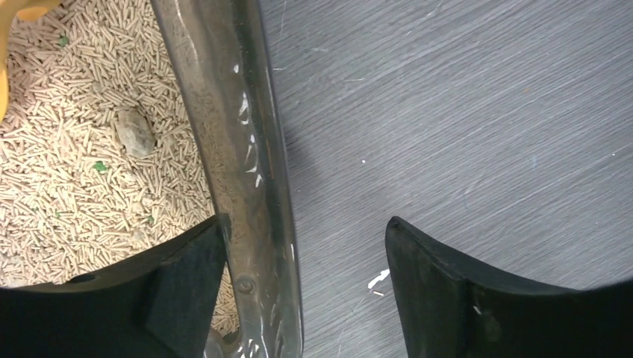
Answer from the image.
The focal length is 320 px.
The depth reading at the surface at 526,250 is 10.3 inches.
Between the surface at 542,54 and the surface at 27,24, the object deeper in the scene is the surface at 542,54.
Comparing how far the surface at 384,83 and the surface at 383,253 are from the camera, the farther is the surface at 383,253.
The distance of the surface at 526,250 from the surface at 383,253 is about 4.8 inches.
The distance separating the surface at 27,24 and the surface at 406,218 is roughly 9.5 inches.
